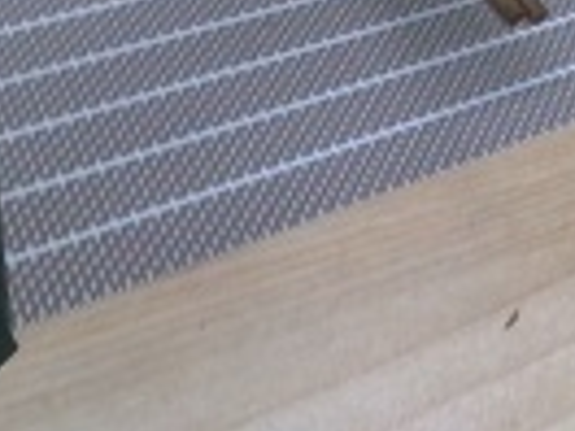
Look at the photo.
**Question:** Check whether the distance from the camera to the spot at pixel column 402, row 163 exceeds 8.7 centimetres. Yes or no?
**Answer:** yes

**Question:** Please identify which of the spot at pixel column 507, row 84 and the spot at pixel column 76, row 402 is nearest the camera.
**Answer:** spot at pixel column 76, row 402

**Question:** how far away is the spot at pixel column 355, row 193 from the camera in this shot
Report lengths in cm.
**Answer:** 18.4

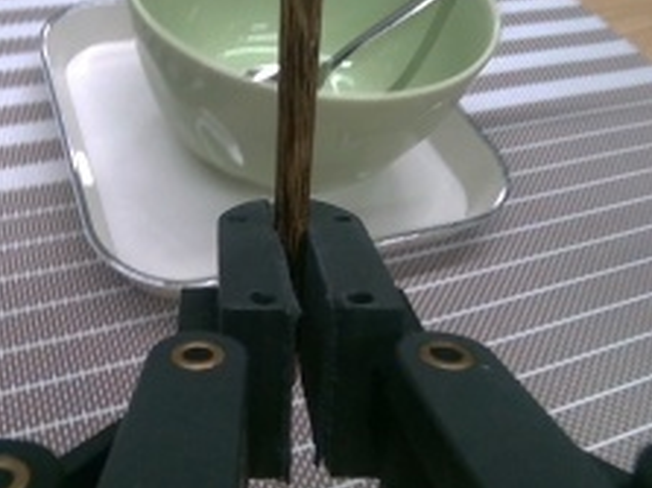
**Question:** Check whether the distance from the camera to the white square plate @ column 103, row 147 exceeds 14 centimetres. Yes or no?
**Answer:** yes

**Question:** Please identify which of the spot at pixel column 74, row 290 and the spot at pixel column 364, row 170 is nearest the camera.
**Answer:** spot at pixel column 74, row 290

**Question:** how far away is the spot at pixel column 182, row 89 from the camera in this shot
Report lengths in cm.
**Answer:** 18.1

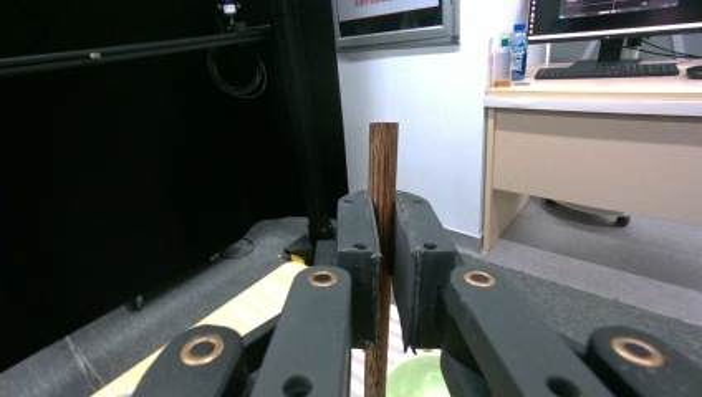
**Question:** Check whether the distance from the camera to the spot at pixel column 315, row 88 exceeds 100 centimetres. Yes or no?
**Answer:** yes

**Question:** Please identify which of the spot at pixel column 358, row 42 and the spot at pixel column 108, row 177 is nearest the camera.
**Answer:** spot at pixel column 108, row 177

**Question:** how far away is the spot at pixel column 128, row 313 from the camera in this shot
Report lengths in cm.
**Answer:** 153.3

